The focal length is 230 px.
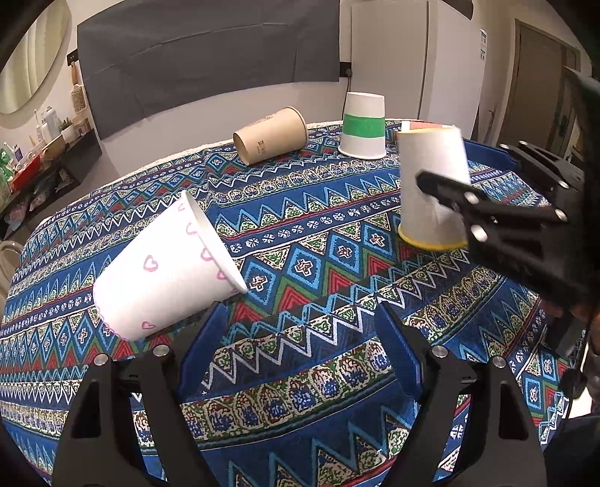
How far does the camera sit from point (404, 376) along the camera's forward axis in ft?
0.231

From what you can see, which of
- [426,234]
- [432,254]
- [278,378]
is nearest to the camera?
[278,378]

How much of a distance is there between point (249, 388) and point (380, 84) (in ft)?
3.761

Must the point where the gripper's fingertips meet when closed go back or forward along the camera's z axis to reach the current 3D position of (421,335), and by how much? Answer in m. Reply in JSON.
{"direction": "back", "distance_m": 0.050}

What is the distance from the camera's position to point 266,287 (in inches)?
6.56

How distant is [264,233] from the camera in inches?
8.12

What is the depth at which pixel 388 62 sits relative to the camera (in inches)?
27.78

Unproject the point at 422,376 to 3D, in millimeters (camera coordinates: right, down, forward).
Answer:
(42, 45, 61)

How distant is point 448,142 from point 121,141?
1126 mm

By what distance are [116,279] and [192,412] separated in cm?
9.1

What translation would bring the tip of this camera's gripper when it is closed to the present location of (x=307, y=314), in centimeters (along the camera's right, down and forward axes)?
(0.6, 1.3, 2.2)

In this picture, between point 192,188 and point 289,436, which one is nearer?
point 289,436

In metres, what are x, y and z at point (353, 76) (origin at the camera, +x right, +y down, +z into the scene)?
(0.287, -0.870, 0.939)

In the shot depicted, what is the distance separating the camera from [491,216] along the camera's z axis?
0.092 metres

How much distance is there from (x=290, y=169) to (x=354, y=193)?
0.087 metres

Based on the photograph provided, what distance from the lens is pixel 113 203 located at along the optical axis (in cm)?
25.0

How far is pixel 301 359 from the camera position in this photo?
130 millimetres

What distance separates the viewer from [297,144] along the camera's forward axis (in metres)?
0.298

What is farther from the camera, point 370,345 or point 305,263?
point 305,263

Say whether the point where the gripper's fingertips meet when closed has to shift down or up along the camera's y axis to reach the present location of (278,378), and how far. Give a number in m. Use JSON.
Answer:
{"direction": "down", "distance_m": 0.046}

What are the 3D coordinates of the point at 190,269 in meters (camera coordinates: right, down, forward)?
(-0.054, 0.012, 0.107)

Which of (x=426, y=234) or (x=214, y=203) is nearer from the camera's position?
(x=426, y=234)

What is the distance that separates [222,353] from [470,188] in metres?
0.187

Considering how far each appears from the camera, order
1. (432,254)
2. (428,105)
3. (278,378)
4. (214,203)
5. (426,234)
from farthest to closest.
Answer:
(428,105) > (214,203) > (432,254) > (426,234) > (278,378)

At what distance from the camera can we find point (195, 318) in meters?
0.149

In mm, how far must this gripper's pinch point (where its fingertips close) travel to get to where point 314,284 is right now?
40

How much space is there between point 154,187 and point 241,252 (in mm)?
202
